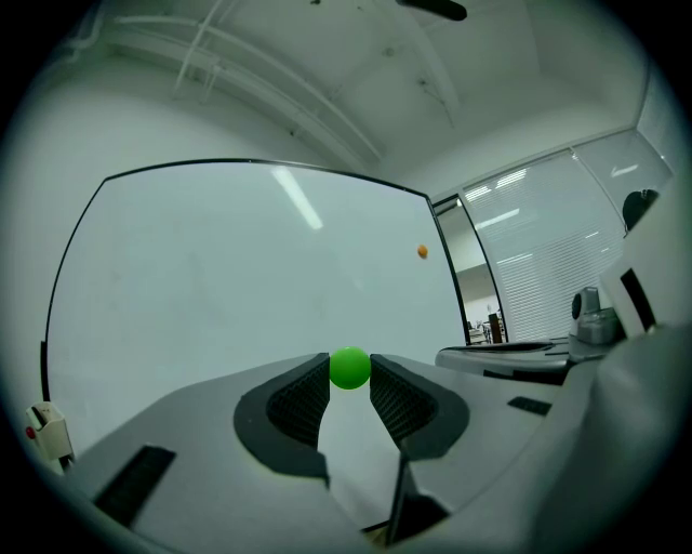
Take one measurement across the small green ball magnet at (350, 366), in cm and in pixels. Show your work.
True size ≈ 2.7 cm
Opposite edges: (350, 346), (350, 390)
Size in pixels = 390 − 346 = 44 px
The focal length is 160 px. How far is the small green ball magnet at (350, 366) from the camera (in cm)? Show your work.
Depth = focal length × true size ÷ size in pixels = 160 × 2.7 ÷ 44 = 9.8 cm
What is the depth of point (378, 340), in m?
0.279
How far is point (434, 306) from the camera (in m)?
0.343
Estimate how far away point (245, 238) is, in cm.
26.7
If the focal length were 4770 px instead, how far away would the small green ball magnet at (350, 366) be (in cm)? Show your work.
Depth = focal length × true size ÷ size in pixels = 4770 × 2.7 ÷ 44 = 292.7 cm
